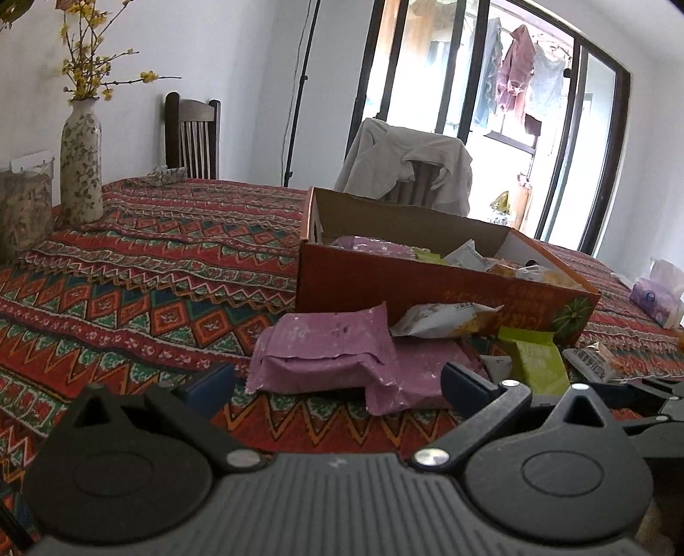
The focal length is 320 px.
Q: depth from camera for the point at (130, 290)
A: ~25.5 centimetres
Q: Need depth of the point at (463, 360) from the camera.
A: ~22.5 centimetres
Q: The point at (252, 398) vs the point at (205, 70): is the first one nearer the camera?
A: yep
Q: Say how far the point at (252, 398) is from the point at (495, 204).
A: ~419.7 centimetres
Q: Estimate depth: the point at (495, 204).
A: ~372.5 centimetres
